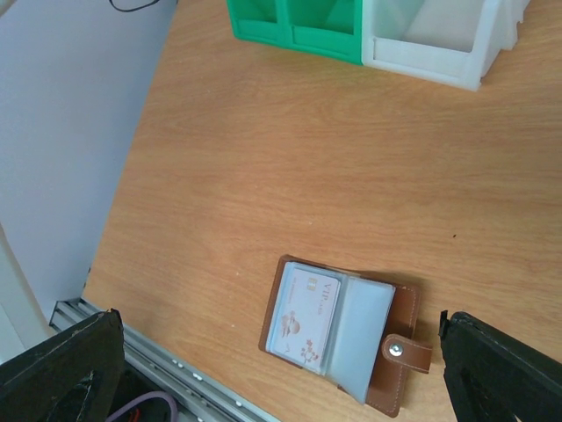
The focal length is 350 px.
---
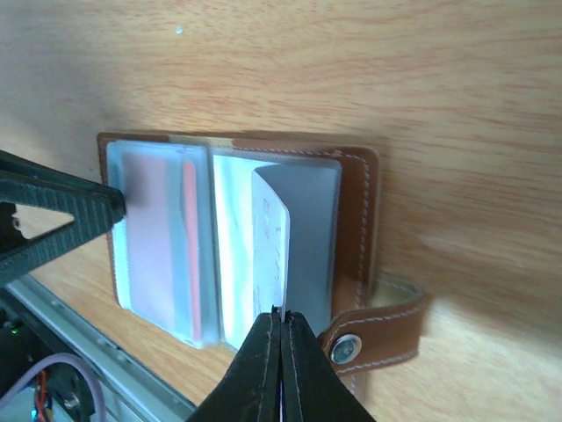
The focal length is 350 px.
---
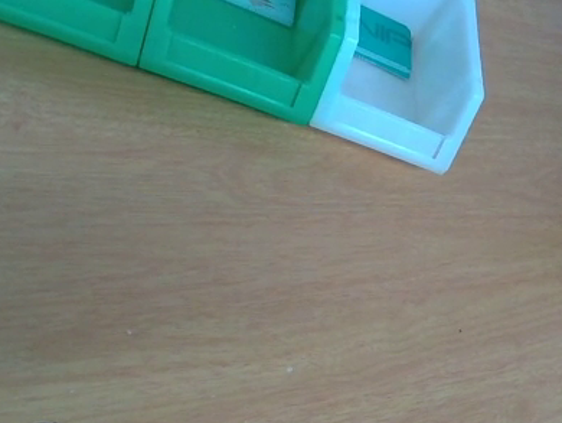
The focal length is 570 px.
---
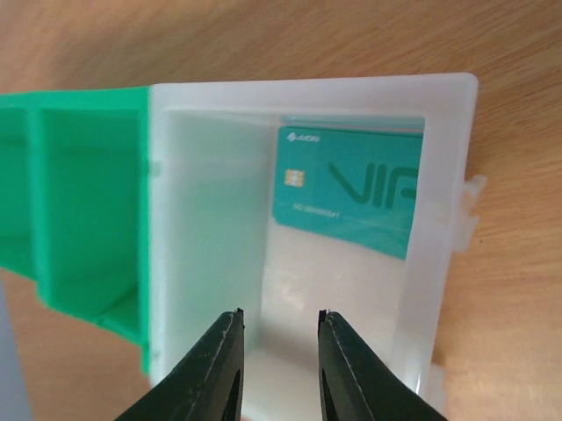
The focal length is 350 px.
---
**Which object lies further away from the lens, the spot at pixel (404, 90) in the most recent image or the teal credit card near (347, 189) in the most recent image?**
The teal credit card near (347, 189) in the most recent image

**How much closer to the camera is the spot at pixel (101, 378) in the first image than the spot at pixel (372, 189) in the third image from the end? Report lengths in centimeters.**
2.4 cm

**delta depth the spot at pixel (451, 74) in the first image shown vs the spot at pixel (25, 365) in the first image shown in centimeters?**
About 23.1 cm

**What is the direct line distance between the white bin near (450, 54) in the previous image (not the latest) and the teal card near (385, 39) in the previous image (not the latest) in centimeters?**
About 7.6 cm

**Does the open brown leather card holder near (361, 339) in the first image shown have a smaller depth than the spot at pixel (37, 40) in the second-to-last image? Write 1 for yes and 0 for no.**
1

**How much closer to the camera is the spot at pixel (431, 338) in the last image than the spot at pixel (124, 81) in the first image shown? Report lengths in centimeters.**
63.4 cm

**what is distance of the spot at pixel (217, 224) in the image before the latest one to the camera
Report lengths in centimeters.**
About 38.1 cm

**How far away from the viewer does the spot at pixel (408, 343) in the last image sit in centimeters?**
About 9.7 cm

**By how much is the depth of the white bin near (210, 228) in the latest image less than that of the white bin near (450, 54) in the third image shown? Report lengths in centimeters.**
30.7 cm

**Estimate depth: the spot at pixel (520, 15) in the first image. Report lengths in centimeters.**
About 28.5 cm

